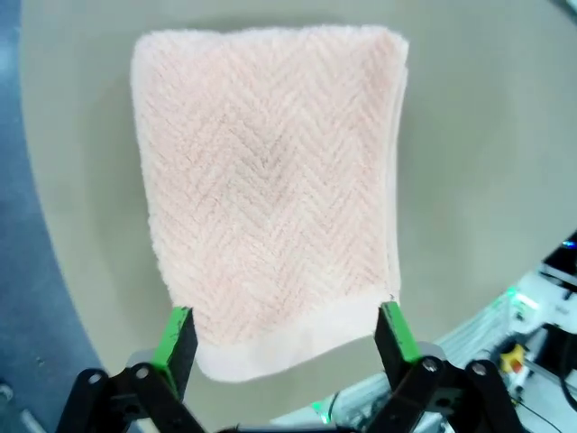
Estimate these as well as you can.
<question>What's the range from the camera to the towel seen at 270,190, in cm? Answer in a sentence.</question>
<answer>The towel seen at 270,190 lies at roughly 24 centimetres from the camera.</answer>
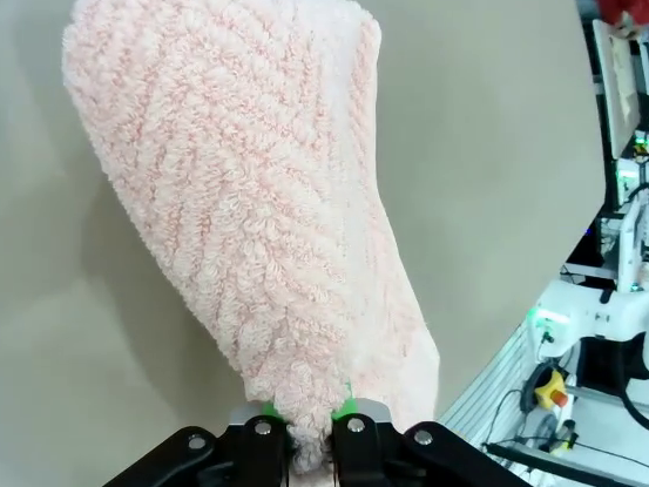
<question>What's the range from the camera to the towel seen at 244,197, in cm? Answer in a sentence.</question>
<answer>The towel seen at 244,197 lies at roughly 11 centimetres from the camera.</answer>
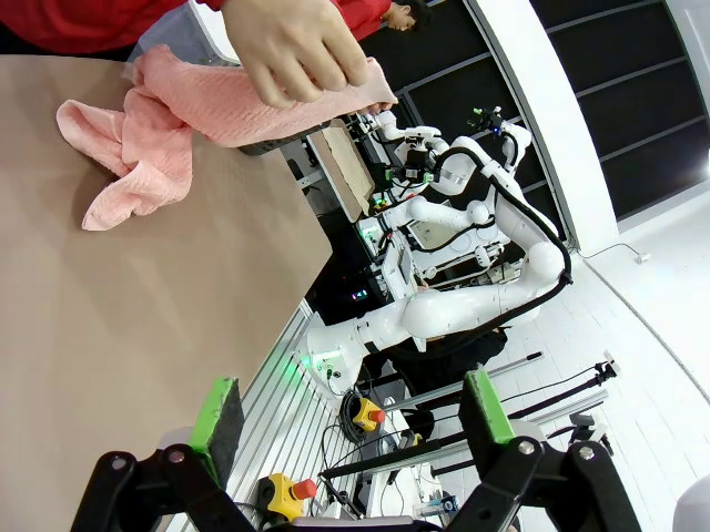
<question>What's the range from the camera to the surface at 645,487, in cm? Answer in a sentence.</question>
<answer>The surface at 645,487 lies at roughly 175 centimetres from the camera.</answer>
